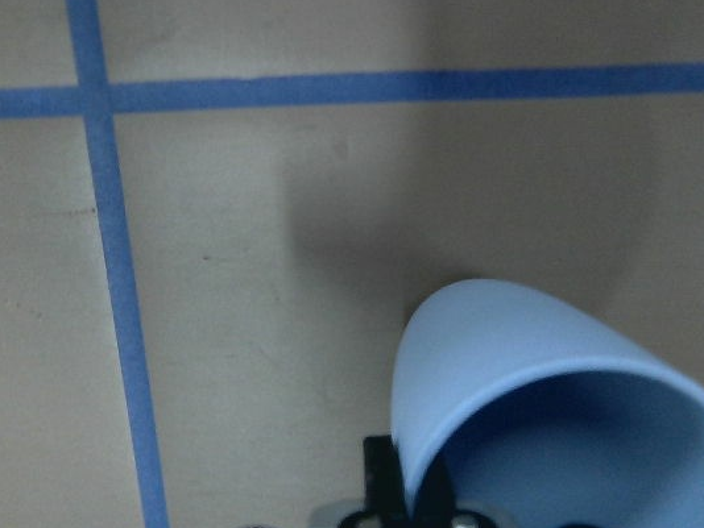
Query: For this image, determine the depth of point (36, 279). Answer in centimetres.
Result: Around 22.5 cm.
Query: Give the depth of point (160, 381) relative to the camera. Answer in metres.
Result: Around 0.238 m.
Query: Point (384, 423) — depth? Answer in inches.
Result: Around 9.7 in.
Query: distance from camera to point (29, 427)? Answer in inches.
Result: Around 9.6 in.
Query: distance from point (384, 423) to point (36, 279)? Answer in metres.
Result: Around 0.142 m.
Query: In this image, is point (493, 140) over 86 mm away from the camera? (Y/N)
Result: Y.
